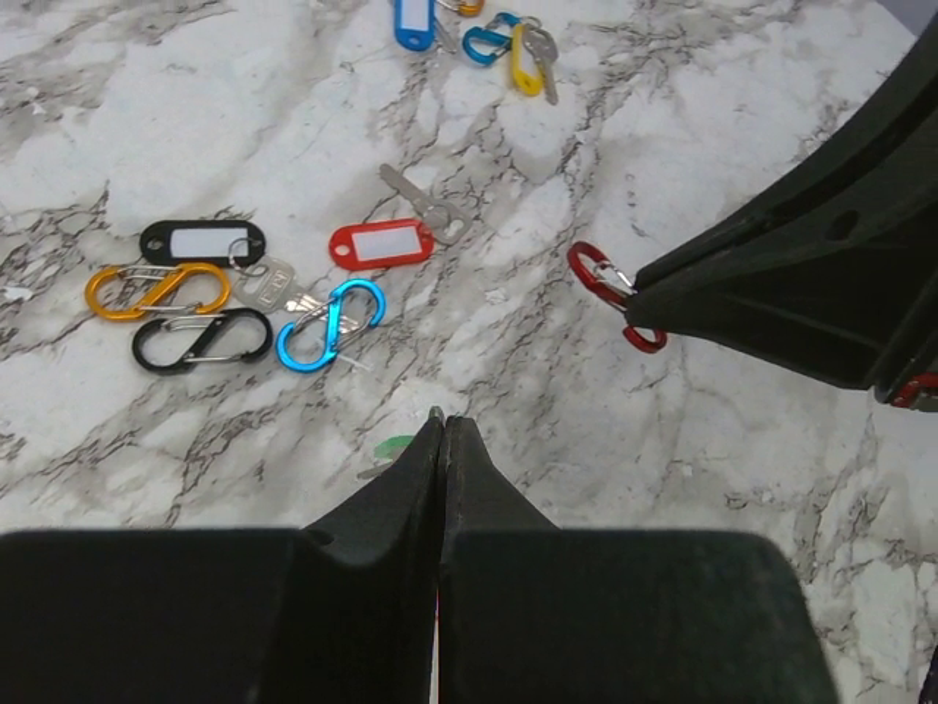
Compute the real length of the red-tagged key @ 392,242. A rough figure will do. 47 mm end to end.
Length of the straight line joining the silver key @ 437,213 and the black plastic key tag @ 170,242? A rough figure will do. They're about 117 mm apart.
